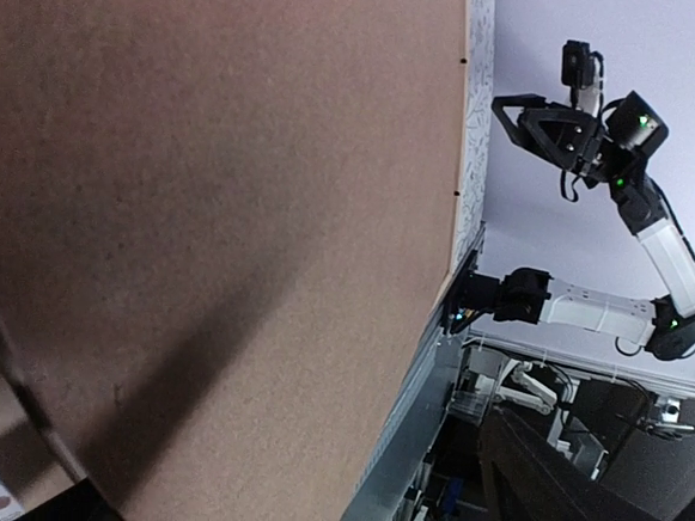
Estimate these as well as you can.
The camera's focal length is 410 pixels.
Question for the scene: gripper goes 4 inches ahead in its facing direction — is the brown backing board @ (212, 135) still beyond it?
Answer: no
